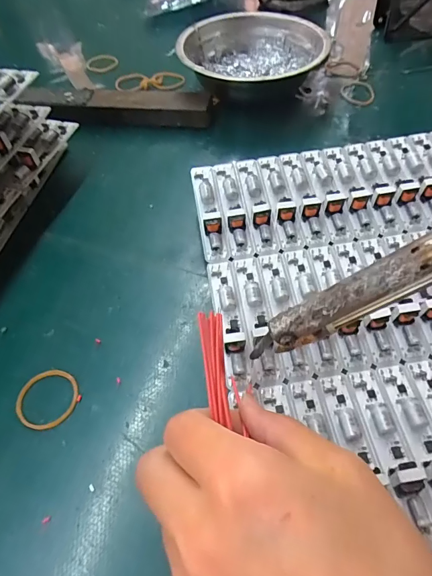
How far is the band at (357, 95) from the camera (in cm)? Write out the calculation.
Edges: (340, 93), (374, 93)
Real span: about 3.1 cm
Span in the image = 374 - 340 = 34 px
Focal length: about 400 px
Distance from the camera = focal length * real span / span in the image = 400 * 3.1 / 34 = 36.5 cm
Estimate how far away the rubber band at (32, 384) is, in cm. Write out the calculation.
Edges: (16, 400), (79, 400)
Real span: about 3.2 cm
Span in the image = 79 - 16 = 63 px
Distance from the camera = focal length * real span / span in the image = 400 * 3.2 / 63 = 20.3 cm
